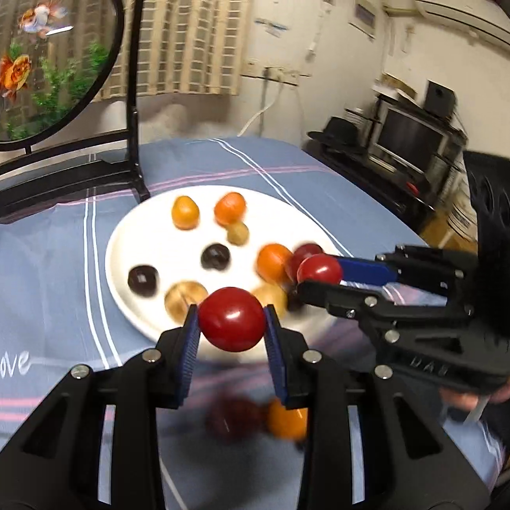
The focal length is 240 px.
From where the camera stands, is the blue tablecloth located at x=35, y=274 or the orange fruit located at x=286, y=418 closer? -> The orange fruit.
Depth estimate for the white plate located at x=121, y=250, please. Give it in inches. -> 9.4 in.
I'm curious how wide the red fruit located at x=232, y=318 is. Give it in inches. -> 1.2 in.
